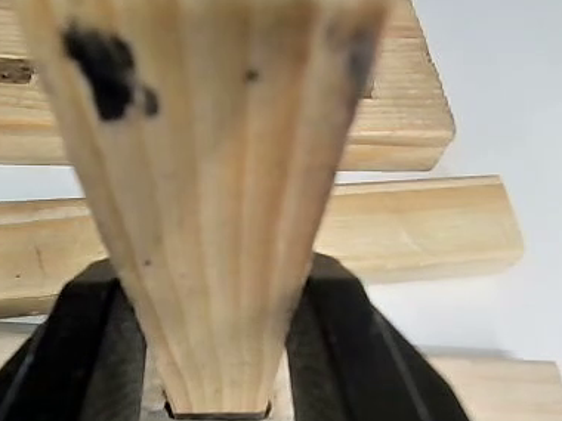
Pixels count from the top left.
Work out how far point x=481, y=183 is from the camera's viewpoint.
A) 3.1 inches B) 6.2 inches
B)
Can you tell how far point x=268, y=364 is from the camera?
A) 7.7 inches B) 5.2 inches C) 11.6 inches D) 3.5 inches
D)
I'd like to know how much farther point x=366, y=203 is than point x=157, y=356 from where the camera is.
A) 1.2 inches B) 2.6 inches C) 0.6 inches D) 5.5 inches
B)
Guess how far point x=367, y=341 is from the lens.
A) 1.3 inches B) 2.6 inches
B)
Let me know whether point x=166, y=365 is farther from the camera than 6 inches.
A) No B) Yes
A)
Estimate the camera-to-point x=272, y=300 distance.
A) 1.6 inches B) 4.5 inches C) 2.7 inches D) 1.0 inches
C)
